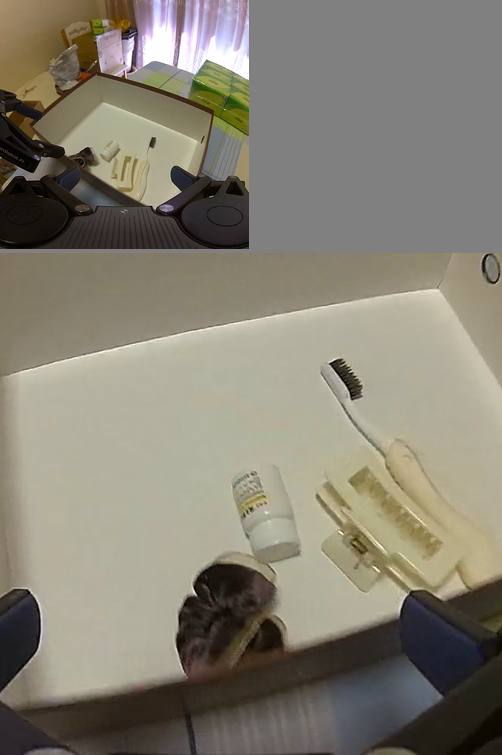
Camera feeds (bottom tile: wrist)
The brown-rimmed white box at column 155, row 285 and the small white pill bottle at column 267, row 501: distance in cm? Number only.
15.1
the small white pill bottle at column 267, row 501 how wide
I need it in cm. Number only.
2.7
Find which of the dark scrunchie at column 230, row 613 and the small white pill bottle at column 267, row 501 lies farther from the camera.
small white pill bottle
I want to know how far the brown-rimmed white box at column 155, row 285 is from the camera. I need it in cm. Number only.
34.7
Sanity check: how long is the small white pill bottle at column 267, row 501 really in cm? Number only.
5.0
